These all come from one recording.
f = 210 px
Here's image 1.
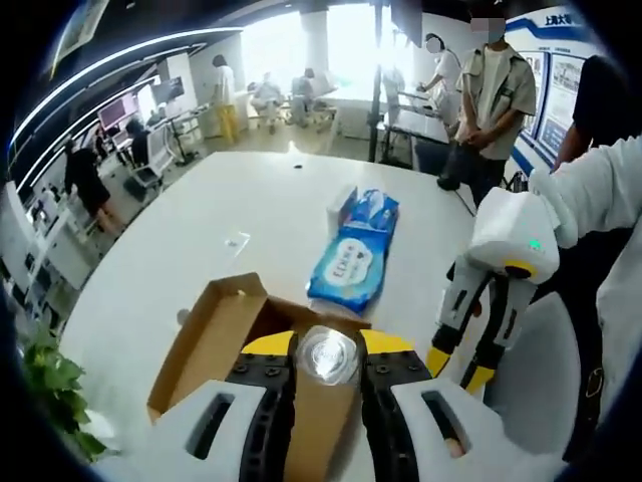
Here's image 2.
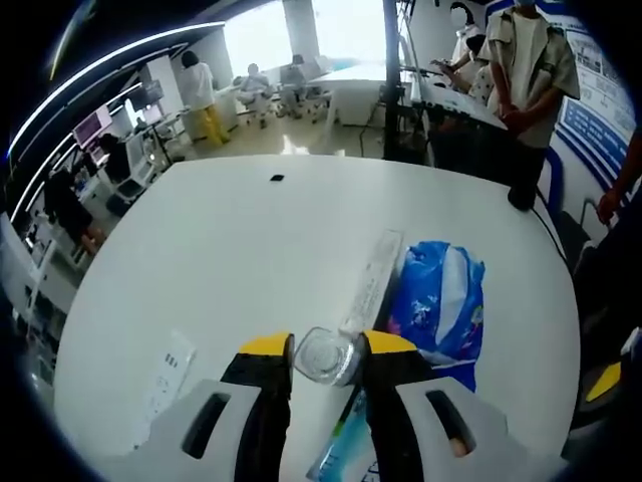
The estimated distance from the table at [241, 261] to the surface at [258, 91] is 3.44 metres.
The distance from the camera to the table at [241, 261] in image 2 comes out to 0.30 metres.
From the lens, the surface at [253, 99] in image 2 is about 2.67 metres away.
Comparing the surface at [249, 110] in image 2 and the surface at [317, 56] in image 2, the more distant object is the surface at [249, 110] in image 2.
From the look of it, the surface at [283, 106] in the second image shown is 2.89 metres from the camera.
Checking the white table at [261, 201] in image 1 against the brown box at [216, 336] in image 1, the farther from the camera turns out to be the white table.
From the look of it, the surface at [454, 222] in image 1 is 0.50 metres from the camera.
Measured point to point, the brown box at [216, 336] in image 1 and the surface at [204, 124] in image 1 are 4.35 metres apart.
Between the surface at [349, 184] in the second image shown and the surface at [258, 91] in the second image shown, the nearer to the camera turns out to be the surface at [349, 184] in the second image shown.
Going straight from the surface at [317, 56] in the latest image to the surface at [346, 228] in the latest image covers 3.54 metres.
